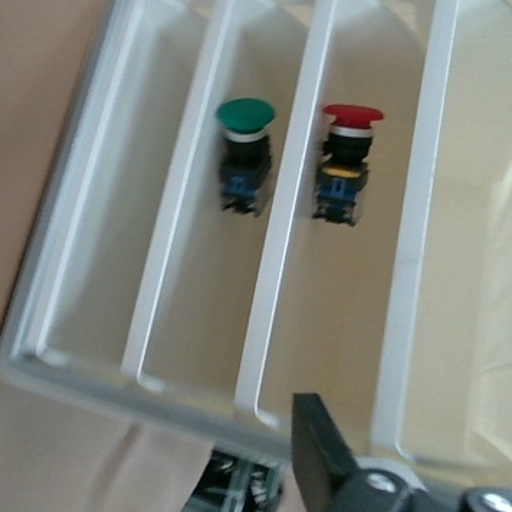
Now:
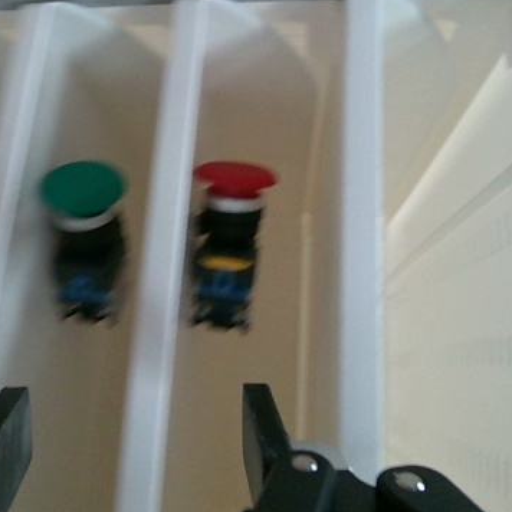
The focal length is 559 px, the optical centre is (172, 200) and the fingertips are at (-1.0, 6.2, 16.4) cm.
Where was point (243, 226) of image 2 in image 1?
[357, 148]
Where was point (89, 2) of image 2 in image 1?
out of view
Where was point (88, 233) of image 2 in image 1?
[247, 144]
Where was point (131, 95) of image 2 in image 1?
[284, 54]
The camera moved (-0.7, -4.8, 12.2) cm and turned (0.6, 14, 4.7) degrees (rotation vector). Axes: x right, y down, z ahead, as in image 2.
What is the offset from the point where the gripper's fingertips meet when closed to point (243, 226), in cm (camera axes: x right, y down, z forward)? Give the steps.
In image 1: (357, 148)
Lens distortion: small
With the camera's turn undone = (357, 148) rotated by (-0.6, -14, -4.7) degrees = (210, 147)
Disparity in y = 147 - 226 = -79 px
Pixels from centre = 147 - 200 = -53 px
Depth = (focal length * move down - pixels from centre * move ahead) / disparity = (559 * (-4.8) - (-53) * 12.2) / (-79) = (-2683.2 - (-646.6)) / (-79) = -2036.6 / (-79) = 25.8 cm
Right of the camera = (x - centre x) * depth / focal length = (243 - 172) * 25.8 / 559 = 3.3 cm
Down from the camera = (y - centre y) * depth / focal length = (226 - 200) * 25.8 / 559 = 1.2 cm
From the fingertips = (right, down, depth) - fingertips = (3.3, 1.2, 25.8) - (-1.0, 6.2, 16.4) = (4.3, -5.0, 9.4) cm
Between the fingers? no
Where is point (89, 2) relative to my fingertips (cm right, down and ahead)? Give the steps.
In image 1: out of view, so can't triangulate
Depth ≈ 23.6 cm
Right of the camera = (x - centre x) * depth / focal length = (89 - 172) * 23.6 / 559 = -3.5 cm
Down from the camera = (y - centre y) * depth / focal length = (2 - 200) * 23.6 / 559 = -8.4 cm
From the fingertips = (right, down, depth) - fingertips = (-3.5, -8.4, 23.6) - (-1.0, 6.2, 16.4) = (-2.5, -14.6, 7.2) cm
Between the fingers? no
